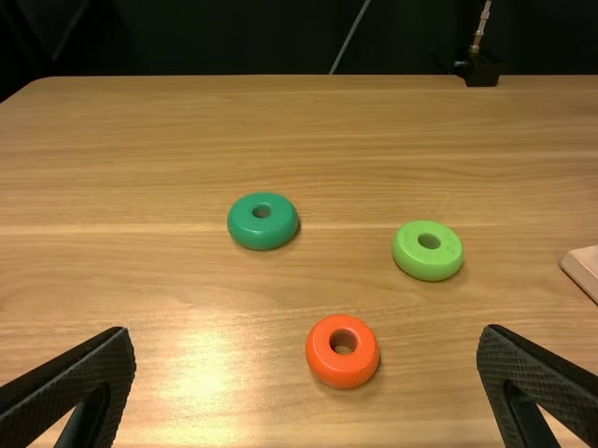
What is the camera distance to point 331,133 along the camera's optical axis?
435 millimetres

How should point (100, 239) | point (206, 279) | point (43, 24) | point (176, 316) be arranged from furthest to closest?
point (43, 24) > point (100, 239) > point (206, 279) > point (176, 316)

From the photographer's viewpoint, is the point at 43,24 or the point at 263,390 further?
the point at 43,24

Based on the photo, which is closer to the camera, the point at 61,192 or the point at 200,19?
the point at 61,192

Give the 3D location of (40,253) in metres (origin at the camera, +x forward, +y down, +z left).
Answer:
(0.289, 0.025, 0.209)

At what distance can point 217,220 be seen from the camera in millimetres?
319

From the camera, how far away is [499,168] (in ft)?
1.25

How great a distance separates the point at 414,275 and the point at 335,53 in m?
0.45

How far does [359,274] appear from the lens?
0.900 ft

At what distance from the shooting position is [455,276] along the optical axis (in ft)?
0.90

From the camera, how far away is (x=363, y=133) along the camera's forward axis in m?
0.43

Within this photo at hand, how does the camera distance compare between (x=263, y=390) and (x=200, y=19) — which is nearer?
(x=263, y=390)

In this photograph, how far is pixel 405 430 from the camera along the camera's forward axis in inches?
7.63

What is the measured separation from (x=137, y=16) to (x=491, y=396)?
0.66 m

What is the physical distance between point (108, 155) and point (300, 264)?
26.2 cm

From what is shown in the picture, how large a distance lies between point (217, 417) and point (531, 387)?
17.8 centimetres

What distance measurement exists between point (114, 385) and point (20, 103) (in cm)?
58.1

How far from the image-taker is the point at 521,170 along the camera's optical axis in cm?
38.0

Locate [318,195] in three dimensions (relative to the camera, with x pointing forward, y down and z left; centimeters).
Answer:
(34.6, -2.5, -1.5)

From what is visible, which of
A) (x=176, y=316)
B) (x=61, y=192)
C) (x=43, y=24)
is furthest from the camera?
(x=43, y=24)

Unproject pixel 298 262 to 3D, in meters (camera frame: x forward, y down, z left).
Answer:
(0.283, 0.031, 0.003)

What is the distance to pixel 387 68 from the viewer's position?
0.61 m

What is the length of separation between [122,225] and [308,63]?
0.42m
